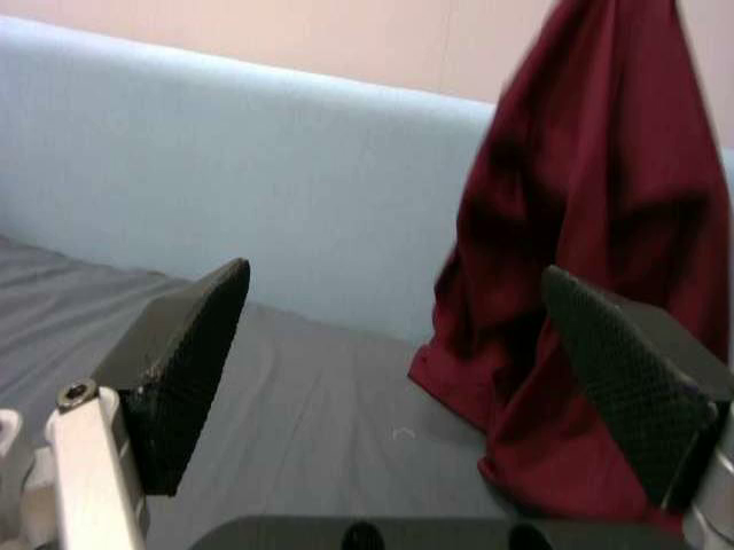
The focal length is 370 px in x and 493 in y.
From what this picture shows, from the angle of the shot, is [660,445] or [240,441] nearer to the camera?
[660,445]

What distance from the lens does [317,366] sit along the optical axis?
564 millimetres

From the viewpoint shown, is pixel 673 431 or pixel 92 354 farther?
pixel 92 354

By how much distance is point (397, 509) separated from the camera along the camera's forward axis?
0.39 meters

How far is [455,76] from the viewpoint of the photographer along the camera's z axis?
0.76 m

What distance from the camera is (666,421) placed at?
0.254ft

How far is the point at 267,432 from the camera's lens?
44.5 cm

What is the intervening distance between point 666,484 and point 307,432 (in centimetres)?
41.3

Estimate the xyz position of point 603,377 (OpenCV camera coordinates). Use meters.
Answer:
(0.062, 0.019, 0.095)

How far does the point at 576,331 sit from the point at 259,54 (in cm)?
82.7

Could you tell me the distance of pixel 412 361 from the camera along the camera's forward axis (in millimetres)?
588

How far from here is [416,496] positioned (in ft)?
1.32

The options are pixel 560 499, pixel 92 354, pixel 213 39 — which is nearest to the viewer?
pixel 560 499

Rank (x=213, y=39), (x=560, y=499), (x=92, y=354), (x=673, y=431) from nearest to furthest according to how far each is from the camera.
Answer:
(x=673, y=431), (x=560, y=499), (x=92, y=354), (x=213, y=39)

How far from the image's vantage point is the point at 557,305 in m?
0.12

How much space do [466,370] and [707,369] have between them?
43.7 centimetres

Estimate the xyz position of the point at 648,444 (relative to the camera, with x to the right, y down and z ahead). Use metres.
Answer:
(0.064, 0.028, 0.082)

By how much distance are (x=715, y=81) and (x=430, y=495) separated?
802 millimetres

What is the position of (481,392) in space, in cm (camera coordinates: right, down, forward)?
(15.3, 11.2, 48.2)

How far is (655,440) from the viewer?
8.0cm

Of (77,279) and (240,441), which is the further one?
(77,279)

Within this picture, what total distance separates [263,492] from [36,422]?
0.862 ft
